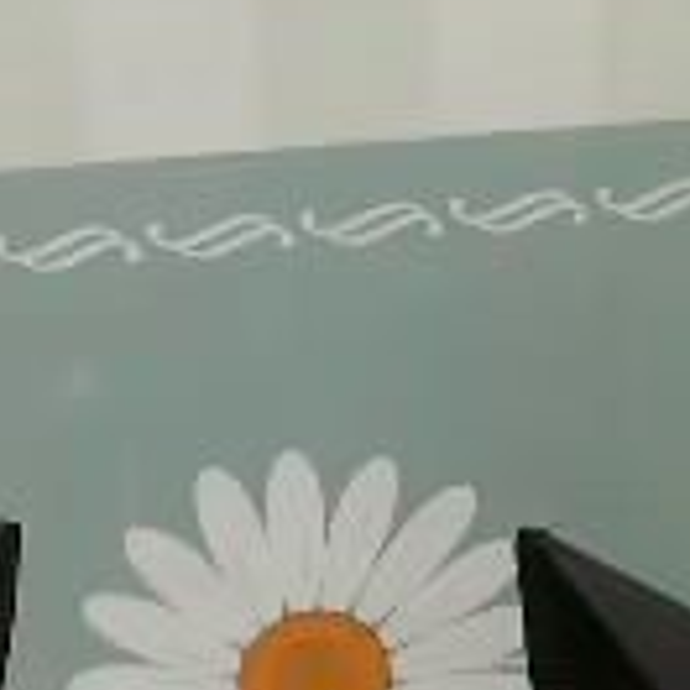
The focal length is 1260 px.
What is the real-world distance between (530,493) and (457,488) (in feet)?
0.062

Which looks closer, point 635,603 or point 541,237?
point 635,603

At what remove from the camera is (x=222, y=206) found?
290 mm

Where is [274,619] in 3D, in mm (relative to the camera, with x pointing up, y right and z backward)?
(-68, -18, -310)

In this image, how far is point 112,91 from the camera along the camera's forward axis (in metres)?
0.281

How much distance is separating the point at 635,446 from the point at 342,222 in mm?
94

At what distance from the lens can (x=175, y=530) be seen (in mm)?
302

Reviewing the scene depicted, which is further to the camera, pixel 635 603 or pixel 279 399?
pixel 279 399

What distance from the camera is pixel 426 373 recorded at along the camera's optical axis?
30.5cm

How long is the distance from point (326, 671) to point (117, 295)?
0.109 meters

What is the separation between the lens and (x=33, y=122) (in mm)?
279

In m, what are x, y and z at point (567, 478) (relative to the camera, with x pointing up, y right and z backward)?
(-0.033, 0.056, -0.317)

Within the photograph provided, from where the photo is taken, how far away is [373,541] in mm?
311

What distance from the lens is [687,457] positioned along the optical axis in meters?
0.321

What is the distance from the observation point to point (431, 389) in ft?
1.005

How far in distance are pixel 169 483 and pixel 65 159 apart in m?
0.080

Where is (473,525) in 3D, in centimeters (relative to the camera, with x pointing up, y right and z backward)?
(-4.5, 3.2, -31.5)

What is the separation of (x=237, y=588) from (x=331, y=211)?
0.312ft

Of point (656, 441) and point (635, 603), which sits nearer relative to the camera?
point (635, 603)

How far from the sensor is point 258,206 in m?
0.291

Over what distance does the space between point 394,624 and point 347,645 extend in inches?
0.51
